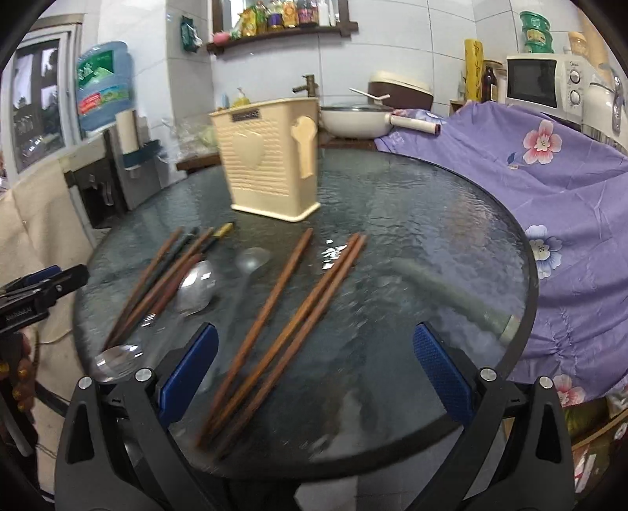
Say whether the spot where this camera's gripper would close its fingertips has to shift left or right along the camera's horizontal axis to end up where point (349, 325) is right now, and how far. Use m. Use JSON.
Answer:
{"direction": "right", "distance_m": 0.027}

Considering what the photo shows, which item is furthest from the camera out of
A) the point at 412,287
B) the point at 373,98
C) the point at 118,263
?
the point at 373,98

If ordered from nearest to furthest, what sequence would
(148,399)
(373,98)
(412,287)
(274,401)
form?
(148,399) < (274,401) < (412,287) < (373,98)

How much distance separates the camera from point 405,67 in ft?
2.939

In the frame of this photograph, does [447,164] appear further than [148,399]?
Yes

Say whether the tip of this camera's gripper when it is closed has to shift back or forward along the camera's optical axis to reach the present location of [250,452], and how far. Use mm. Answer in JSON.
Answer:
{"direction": "back", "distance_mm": 27}

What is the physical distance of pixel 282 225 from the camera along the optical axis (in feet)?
1.028

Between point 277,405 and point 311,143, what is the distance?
0.941ft

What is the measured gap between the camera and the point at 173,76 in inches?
27.08

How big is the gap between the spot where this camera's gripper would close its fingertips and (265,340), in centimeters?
6.3

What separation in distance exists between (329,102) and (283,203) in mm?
1039

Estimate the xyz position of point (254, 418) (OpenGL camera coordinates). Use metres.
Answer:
(-0.037, -0.102, -0.122)

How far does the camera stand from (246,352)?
0.520ft

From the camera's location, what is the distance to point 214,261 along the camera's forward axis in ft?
0.853

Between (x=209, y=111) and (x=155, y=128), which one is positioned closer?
(x=155, y=128)

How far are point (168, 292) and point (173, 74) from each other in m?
1.035

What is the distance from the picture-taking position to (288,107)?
228 mm

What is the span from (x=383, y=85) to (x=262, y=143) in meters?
0.855

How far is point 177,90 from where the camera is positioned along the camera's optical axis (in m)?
0.746

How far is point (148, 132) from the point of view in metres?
0.795

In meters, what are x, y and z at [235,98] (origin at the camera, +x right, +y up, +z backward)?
(-0.424, 0.837, -1.064)

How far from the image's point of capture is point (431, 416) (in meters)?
0.111

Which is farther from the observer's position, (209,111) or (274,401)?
(209,111)

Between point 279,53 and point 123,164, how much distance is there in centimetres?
90.9

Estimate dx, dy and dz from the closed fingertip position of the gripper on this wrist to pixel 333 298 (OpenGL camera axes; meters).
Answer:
(0.016, -0.002, -0.074)

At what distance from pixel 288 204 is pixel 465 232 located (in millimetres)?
238

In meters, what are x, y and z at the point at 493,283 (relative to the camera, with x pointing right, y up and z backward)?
(0.183, -0.030, -0.196)
